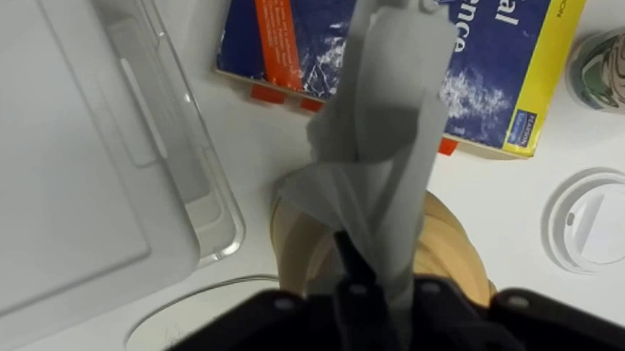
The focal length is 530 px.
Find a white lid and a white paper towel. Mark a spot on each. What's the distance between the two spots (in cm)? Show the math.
White lid: at (596, 214), depth ~ 43.2 cm
White paper towel: at (358, 189), depth ~ 14.2 cm
Gap across the image ~ 24.5 cm
Depth gap = 43.2 - 14.2 = 29.0 cm
Total distance = sqrt(gap across the image**2 + depth gap**2) = sqrt(24.5**2 + 29.0**2) = 38.0 cm
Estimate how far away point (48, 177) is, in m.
0.302
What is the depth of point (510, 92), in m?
0.381
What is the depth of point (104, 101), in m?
0.294
